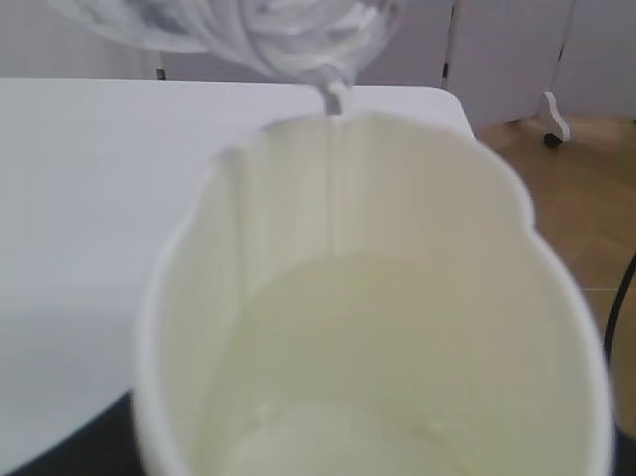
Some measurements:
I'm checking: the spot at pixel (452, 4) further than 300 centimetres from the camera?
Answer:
No
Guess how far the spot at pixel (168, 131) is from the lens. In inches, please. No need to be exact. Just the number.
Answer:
18
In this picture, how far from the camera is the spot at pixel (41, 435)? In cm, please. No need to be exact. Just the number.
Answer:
26
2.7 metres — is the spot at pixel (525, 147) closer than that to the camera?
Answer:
Yes
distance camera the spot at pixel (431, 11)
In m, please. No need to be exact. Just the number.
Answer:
1.58
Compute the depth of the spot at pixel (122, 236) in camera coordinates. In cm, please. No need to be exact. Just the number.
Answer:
36
